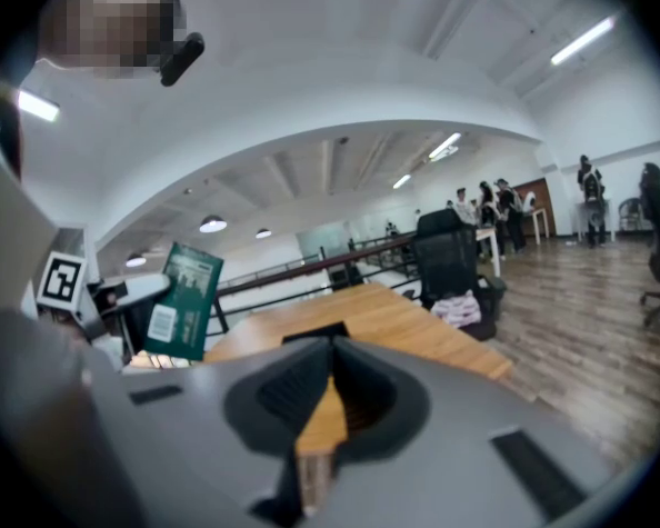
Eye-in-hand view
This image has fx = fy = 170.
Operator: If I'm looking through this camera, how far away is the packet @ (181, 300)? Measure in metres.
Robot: 0.18 meters
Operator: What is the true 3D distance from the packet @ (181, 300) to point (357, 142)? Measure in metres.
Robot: 4.91 meters
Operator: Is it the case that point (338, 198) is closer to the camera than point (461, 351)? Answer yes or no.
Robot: no
